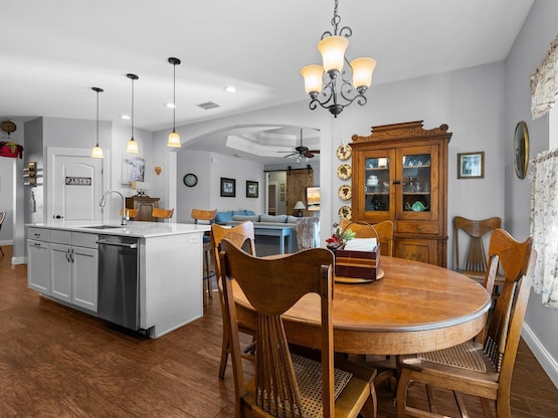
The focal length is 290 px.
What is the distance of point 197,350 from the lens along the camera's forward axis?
2.32m

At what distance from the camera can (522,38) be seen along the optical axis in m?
2.48

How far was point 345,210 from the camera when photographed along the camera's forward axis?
12.9 feet

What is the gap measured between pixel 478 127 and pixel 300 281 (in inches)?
136

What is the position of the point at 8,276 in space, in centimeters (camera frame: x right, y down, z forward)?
(-414, 104, 451)

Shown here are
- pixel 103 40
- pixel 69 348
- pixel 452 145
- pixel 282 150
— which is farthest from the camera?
pixel 282 150

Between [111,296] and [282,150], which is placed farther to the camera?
[282,150]

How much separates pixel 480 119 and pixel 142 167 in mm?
6014

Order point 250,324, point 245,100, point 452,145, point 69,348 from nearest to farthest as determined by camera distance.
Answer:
point 250,324, point 69,348, point 452,145, point 245,100

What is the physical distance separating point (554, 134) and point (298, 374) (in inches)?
91.6

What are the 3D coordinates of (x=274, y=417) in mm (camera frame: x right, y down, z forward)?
(-12, 688, 951)

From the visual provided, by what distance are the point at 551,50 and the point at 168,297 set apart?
3398mm

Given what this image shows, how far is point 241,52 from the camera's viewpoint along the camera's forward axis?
3.00 meters

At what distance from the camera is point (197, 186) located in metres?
8.31

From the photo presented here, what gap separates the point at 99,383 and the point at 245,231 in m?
1.36

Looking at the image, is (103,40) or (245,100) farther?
(245,100)

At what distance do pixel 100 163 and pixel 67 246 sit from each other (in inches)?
128

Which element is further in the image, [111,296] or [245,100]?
[245,100]

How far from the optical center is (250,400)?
1028 millimetres

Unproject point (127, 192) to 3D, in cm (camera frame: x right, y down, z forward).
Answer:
(-310, -34, 595)

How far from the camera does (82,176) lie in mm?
5570

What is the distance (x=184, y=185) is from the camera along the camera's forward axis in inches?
327

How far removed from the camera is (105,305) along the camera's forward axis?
105 inches
